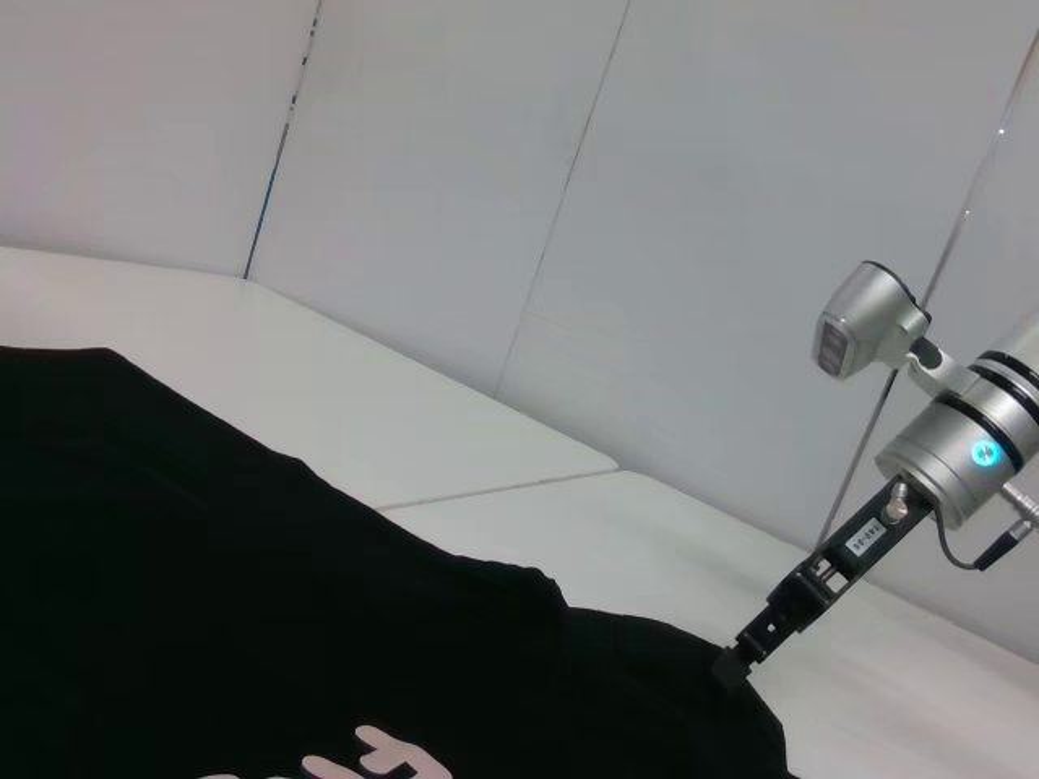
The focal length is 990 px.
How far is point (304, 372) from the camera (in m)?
0.90
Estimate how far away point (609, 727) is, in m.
0.47
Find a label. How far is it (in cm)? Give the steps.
Location: (864, 539)
Opposite edges: (851, 551), (880, 522)
Size in pixels = sqrt((880 - 851)^2 + (551 - 522)^2) = 41 px
Physical size ≈ 2.1 cm
Distance = focal length * physical size / size in pixels = 990 * 2.1 / 41 = 50.7 cm
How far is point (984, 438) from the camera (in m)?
0.51
